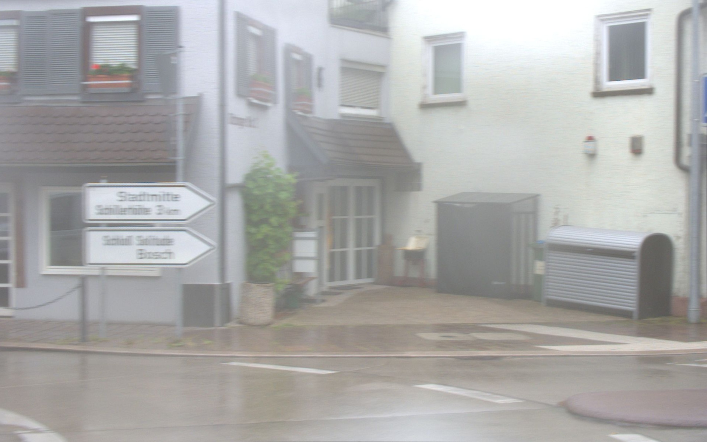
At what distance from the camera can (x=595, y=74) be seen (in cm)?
2190

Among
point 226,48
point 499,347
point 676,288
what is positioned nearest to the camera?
point 499,347

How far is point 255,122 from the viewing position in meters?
18.7

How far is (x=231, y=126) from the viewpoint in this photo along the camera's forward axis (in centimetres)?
1772

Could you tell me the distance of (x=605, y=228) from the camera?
2125 centimetres

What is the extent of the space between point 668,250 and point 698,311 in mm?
1202

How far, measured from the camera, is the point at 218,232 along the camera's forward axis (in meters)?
17.9

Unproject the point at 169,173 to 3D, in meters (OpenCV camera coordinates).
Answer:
(-2.59, -0.61, 18.03)

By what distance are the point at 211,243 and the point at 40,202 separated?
3.59 metres

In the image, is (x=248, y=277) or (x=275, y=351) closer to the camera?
(x=275, y=351)

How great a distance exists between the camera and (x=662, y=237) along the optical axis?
19988 mm

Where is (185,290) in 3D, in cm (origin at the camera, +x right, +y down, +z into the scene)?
(-236, 105, 1795)

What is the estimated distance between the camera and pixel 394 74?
83.4ft

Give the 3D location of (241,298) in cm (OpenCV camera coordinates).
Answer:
(-158, 116, 1811)

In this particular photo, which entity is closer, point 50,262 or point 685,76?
point 50,262

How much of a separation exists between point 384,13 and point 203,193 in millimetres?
10879

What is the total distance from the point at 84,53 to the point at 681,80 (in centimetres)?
951

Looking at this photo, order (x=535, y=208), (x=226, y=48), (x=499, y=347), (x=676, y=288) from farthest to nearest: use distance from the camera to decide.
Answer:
1. (x=535, y=208)
2. (x=676, y=288)
3. (x=226, y=48)
4. (x=499, y=347)

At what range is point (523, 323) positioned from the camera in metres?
19.0

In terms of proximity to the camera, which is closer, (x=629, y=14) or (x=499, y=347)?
(x=499, y=347)

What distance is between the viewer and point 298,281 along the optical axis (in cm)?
1893

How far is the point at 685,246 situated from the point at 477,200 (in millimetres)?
5071

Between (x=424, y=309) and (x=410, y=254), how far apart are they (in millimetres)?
5038
